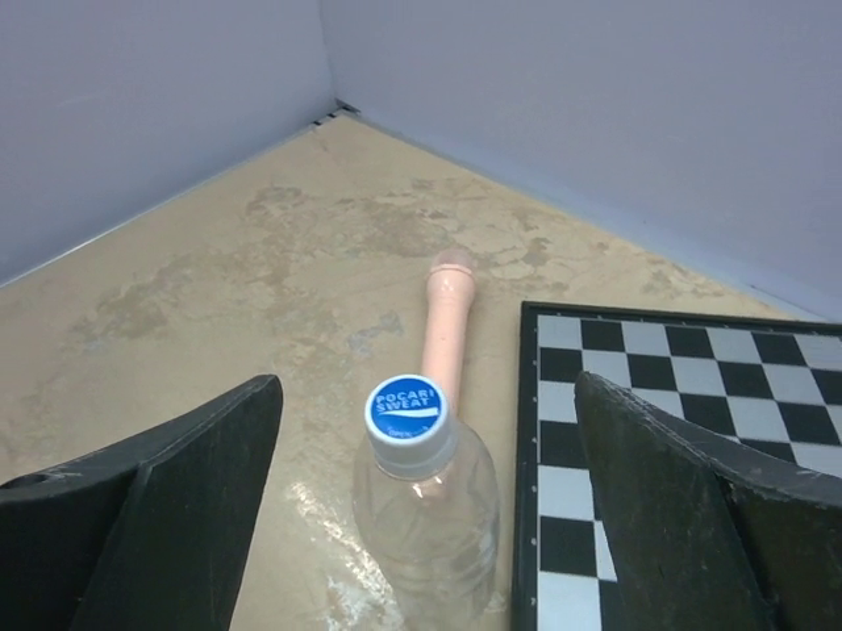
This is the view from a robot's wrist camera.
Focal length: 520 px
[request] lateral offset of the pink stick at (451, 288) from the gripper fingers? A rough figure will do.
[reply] It's 2 centimetres right.
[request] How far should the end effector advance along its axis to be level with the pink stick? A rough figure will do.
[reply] That'd be 23 centimetres.
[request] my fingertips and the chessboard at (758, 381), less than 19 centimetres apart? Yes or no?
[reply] no
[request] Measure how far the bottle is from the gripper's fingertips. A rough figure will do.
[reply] About 5 centimetres straight-line.
